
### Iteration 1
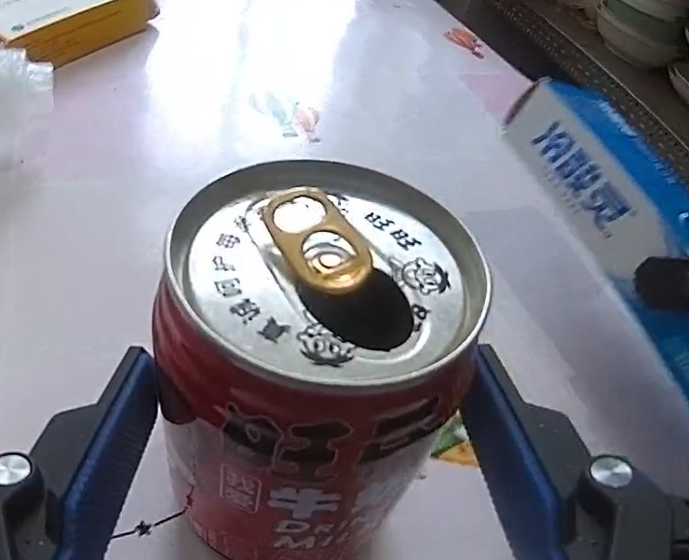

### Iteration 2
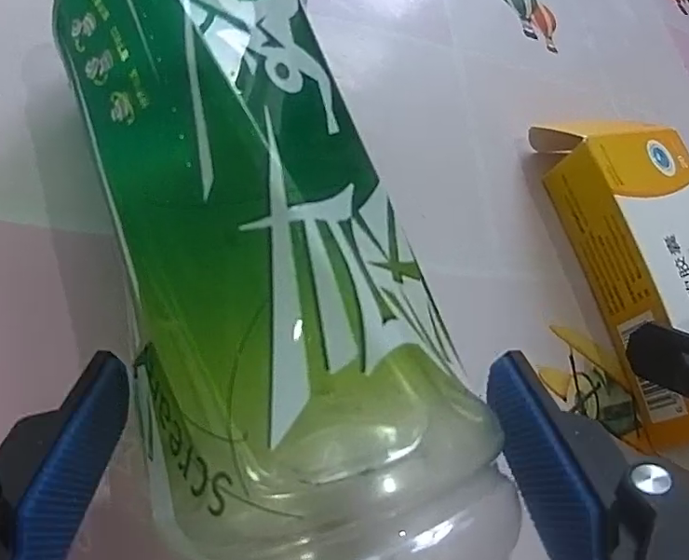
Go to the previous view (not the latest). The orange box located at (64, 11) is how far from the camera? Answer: 290 millimetres
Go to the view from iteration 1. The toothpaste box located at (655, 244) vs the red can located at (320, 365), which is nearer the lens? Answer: the red can

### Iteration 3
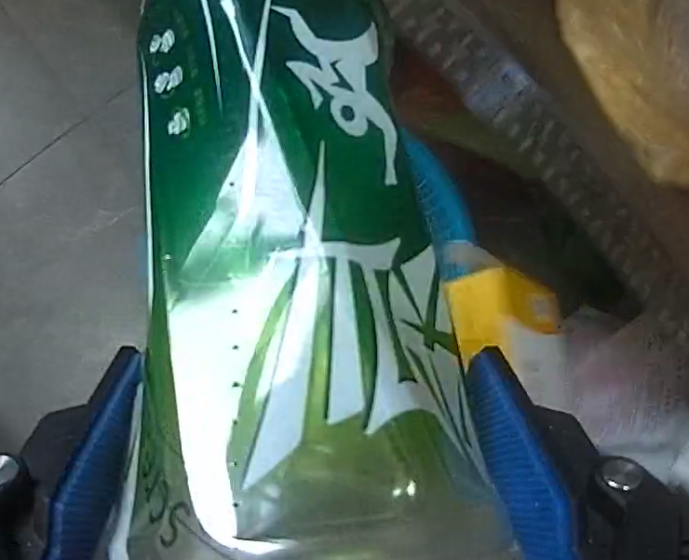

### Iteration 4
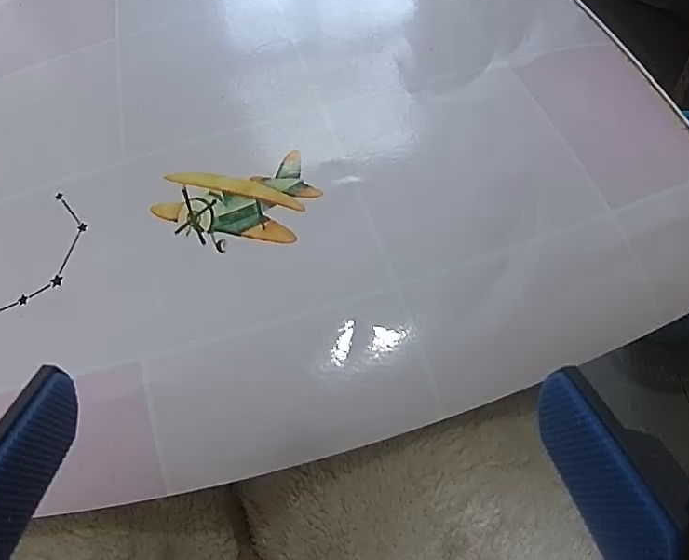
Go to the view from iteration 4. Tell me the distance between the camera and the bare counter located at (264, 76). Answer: 265 millimetres
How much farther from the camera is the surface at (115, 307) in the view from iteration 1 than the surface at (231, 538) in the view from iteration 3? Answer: 117 millimetres
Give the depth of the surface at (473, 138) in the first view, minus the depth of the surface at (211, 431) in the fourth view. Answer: 146 millimetres
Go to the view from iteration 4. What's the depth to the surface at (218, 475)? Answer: 181 millimetres
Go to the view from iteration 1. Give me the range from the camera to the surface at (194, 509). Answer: 135 millimetres
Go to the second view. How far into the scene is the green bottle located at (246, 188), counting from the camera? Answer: 104 millimetres
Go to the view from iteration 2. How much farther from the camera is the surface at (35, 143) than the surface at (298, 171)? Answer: 37 millimetres
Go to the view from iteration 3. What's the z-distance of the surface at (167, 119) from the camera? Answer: 117 millimetres
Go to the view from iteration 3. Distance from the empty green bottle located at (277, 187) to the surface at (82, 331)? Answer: 512 millimetres
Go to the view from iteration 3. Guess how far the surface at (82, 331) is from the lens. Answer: 544 millimetres
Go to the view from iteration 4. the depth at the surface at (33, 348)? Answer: 202 millimetres
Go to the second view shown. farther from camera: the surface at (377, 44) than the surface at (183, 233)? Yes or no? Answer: yes
